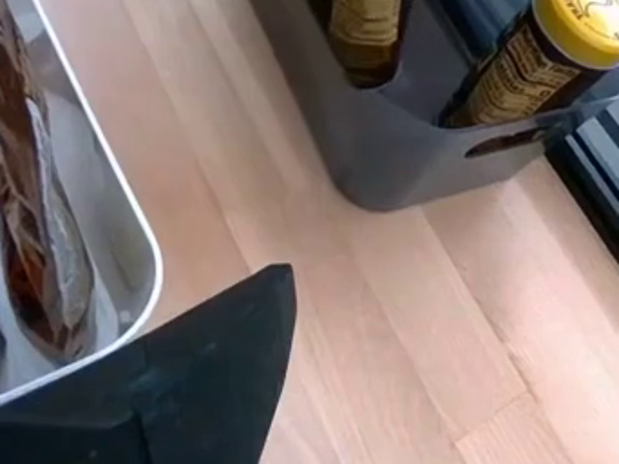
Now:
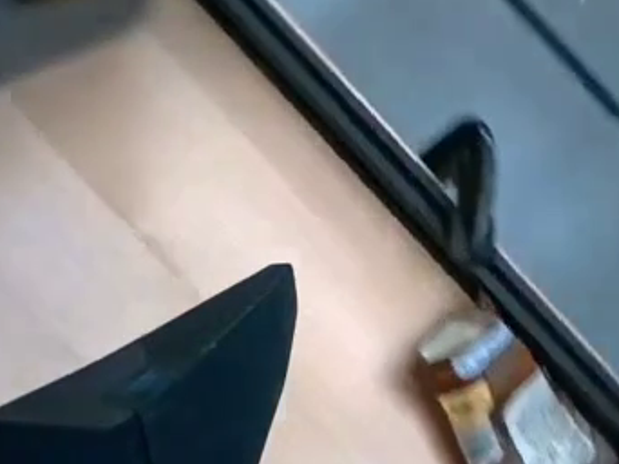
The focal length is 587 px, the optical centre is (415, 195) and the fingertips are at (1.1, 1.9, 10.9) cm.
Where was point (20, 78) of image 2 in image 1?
[433, 200]
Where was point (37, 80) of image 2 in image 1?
[439, 202]
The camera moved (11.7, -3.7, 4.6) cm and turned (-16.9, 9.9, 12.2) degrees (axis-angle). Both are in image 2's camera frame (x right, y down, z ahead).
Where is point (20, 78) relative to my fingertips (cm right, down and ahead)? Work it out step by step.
Match in image 1: (433, 200)
Lens distortion: small
With the camera's turn undone = (433, 200) rotated by (16.9, -9.9, -12.2) degrees = (311, 29)
Parallax in x = 311 - 20 = 291 px
Pixels from centre = 311 - 415 = -104 px
Depth = (focal length * move right - pixels from centre * move ahead) / parallax = (587 * 11.7 - (-104) * 4.6) / 291 = (6867.9 - (-478.4)) / 291 = 7346.3 / 291 = 25.2 cm
Right of the camera ~ -17.1 cm
Down from the camera ~ -5.1 cm
Offset = (right, down, depth) - fingertips = (-17.1, -5.1, 25.2) - (1.1, 1.9, 10.9) = (-18.2, -7.0, 14.3) cm
Between the fingers? no
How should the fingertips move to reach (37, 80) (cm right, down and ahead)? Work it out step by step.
Match in image 1: (439, 202)
Lens distortion: small
With the camera's turn undone = (439, 202) rotated by (16.9, -9.9, -12.2) degrees = (318, 30)
Parallax in x = 318 - 37 = 281 px
Pixels from centre = 318 - 415 = -97 px
Depth = (focal length * move right - pixels from centre * move ahead) / parallax = (587 * 11.7 - (-97) * 4.6) / 281 = (6867.9 - (-446.2)) / 281 = 7314.1 / 281 = 26.0 cm
Right of the camera ~ -17.0 cm
Down from the camera ~ -5.1 cm
Offset = (right, down, depth) - fingertips = (-17.0, -5.1, 26.0) - (1.1, 1.9, 10.9) = (-18.1, -7.0, 15.1) cm
Between the fingers? no
